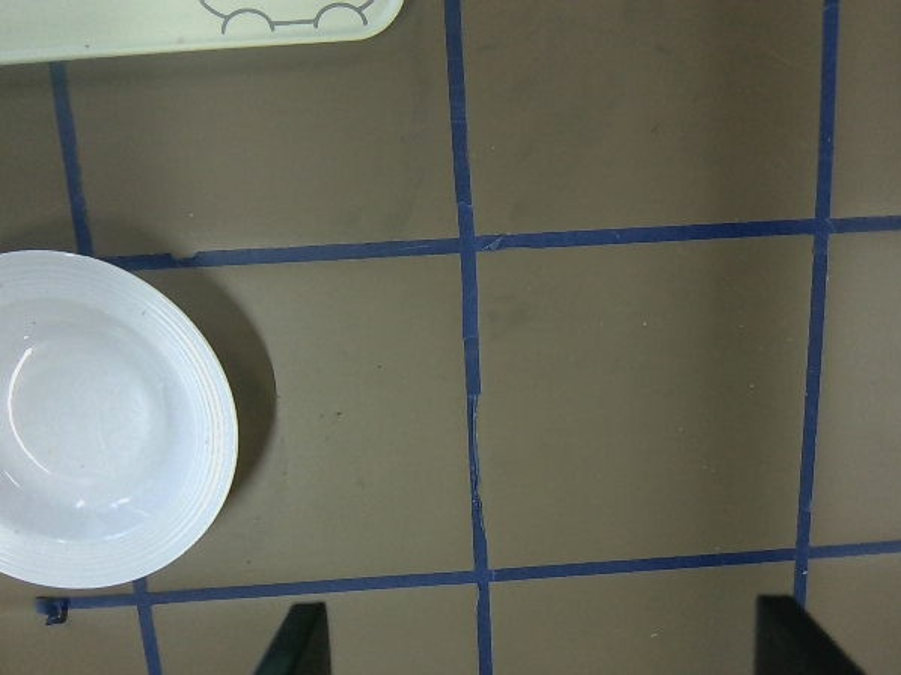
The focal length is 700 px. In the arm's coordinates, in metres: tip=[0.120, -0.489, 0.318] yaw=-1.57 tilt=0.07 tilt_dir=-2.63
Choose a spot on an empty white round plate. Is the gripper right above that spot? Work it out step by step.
Empty white round plate: pixel (98, 437)
Where the gripper would land: (487, 373)
Offset right in the image ≈ -0.263 m
Offset up in the image ≈ -0.039 m
Image right, in the arm's axes = (cos(yaw), sin(yaw)) = (cos(-1.57), sin(-1.57)) = (0.001, -1.000)
Image up, in the arm's axes = (-sin(yaw), cos(yaw)) = (1.000, 0.001)
Move = offset right * image right + offset up * image up = -0.263 * (0.001, -1.000) + (-0.039) * (1.000, 0.001) = (-0.039, 0.263) m
Goal = tip + move = (0.120, -0.489) + (-0.039, 0.263) = (0.081, -0.226) m
Distance to move = sqrt((-0.039)^2 + 0.263^2) = 0.266 m
Lined up (within 0.02 m)? 0.266 >= 0.02, so no
